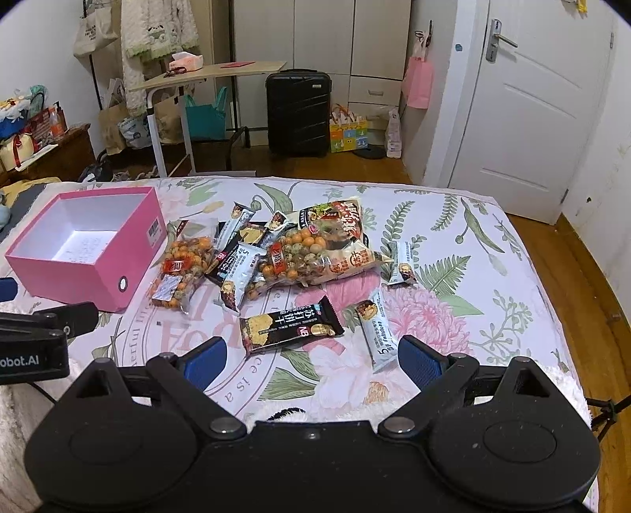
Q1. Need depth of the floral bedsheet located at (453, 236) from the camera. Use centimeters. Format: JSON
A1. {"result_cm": 52.3}

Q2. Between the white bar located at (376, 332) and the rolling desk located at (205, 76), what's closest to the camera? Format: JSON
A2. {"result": "white bar"}

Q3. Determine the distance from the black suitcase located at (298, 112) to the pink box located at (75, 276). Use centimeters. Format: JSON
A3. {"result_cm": 149.6}

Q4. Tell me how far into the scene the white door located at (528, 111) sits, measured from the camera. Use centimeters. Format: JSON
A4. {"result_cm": 97.6}

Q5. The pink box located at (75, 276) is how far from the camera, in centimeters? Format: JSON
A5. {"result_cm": 33.4}

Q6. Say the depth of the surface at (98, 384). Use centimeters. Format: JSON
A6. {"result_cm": 6.9}

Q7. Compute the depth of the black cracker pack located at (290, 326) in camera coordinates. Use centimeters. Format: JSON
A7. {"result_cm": 37.1}

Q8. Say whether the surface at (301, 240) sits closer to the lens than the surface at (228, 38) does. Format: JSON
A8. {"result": true}

